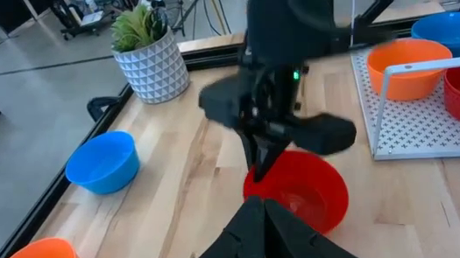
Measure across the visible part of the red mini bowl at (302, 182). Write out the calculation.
Real span ~ 9.8 cm
Opposite edges: (269, 172), (347, 207)
Span in pixels = sqrt((347 - 269)**2 + (207 - 172)**2) = 85 px
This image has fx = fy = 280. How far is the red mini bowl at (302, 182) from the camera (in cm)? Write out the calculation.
Depth = focal length * real span / span in pixels = 280 * 9.8 / 85 = 32.3 cm
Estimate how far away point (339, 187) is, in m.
0.315
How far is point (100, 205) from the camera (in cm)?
45.4
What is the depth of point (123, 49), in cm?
56.4
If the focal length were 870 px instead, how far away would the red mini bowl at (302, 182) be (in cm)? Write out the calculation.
Depth = focal length * real span / span in pixels = 870 * 9.8 / 85 = 100.3 cm
